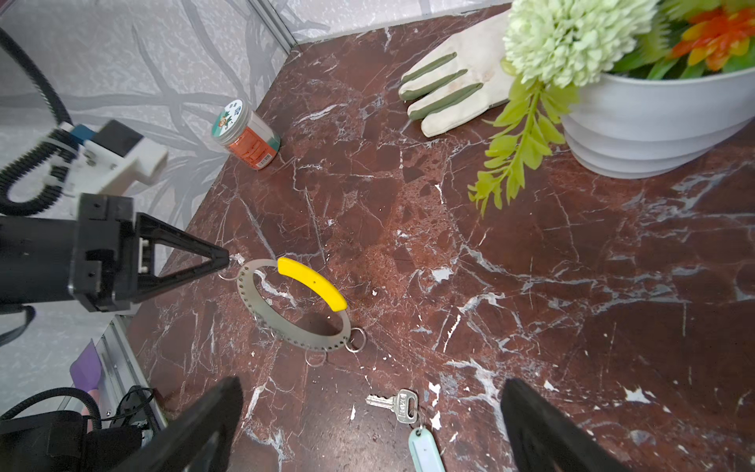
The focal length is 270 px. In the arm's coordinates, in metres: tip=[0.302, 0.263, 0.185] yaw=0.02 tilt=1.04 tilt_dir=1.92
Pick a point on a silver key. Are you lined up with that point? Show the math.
Silver key: pixel (396, 404)
Where the gripper would land, going straight down: (461, 387)
Gap right in the image ~ -0.060 m
Gap up in the image ~ -0.013 m
Image right, in the arm's axes = (cos(yaw), sin(yaw)) = (cos(0.02), sin(0.02)) = (1.000, 0.020)
Image up, in the arm's axes = (-sin(yaw), cos(yaw)) = (-0.020, 1.000)
Move = gap right * image right + gap up * image up = -0.060 * (1.000, 0.020) + (-0.013) * (-0.020, 1.000) = (-0.060, -0.014) m
Target = tip + move = (0.302, 0.263) + (-0.060, -0.014) = (0.242, 0.249) m
Length of the move = sqrt((-0.060)**2 + (-0.014)**2) = 0.062 m
Lined up (within 0.02 m)? 0.062 >= 0.02, so no
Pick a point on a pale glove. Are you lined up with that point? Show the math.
Pale glove: pixel (462, 92)
Where the gripper would land, going straight down: (461, 387)
Gap right in the image ~ 0.057 m
Gap up in the image ~ 0.302 m
Image right, in the arm's axes = (cos(yaw), sin(yaw)) = (cos(0.02), sin(0.02)) = (1.000, 0.020)
Image up, in the arm's axes = (-sin(yaw), cos(yaw)) = (-0.020, 1.000)
Move = gap right * image right + gap up * image up = 0.057 * (1.000, 0.020) + 0.302 * (-0.020, 1.000) = (0.051, 0.303) m
Target = tip + move = (0.302, 0.263) + (0.051, 0.303) = (0.353, 0.566) m
Length of the move = sqrt(0.051**2 + 0.303**2) = 0.307 m
Lined up (within 0.02 m)? 0.307 >= 0.02, so no
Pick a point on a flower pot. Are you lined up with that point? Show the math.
Flower pot: pixel (638, 126)
Where the gripper would land, going straight down: (461, 387)
Gap right in the image ~ 0.147 m
Gap up in the image ~ 0.133 m
Image right, in the arm's axes = (cos(yaw), sin(yaw)) = (cos(0.02), sin(0.02)) = (1.000, 0.020)
Image up, in the arm's axes = (-sin(yaw), cos(yaw)) = (-0.020, 1.000)
Move = gap right * image right + gap up * image up = 0.147 * (1.000, 0.020) + 0.133 * (-0.020, 1.000) = (0.144, 0.136) m
Target = tip + move = (0.302, 0.263) + (0.144, 0.136) = (0.446, 0.399) m
Length of the move = sqrt(0.144**2 + 0.136**2) = 0.198 m
Lined up (within 0.02 m)? 0.198 >= 0.02, so no
